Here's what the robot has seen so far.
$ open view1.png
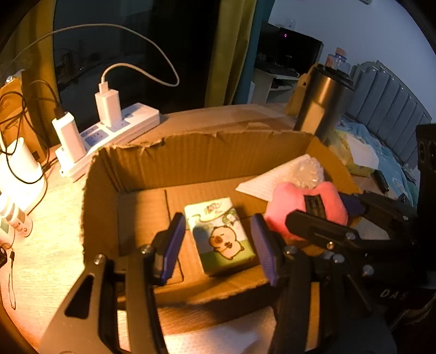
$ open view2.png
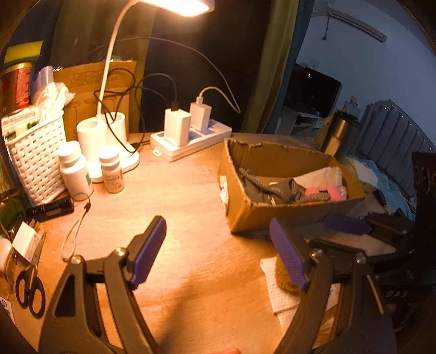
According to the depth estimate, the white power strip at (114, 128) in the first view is 21.8 cm from the camera.
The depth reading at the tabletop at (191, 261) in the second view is 16.3 cm.
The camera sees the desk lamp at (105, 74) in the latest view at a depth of 18.0 cm.
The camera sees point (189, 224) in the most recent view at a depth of 20.0 cm.
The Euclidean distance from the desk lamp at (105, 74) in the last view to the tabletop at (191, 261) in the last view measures 28.9 cm.
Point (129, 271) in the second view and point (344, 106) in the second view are 61.9 cm apart.
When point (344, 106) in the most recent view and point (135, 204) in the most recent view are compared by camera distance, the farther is point (344, 106) in the most recent view.
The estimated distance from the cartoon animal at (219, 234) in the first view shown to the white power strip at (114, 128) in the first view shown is 22.0 cm.
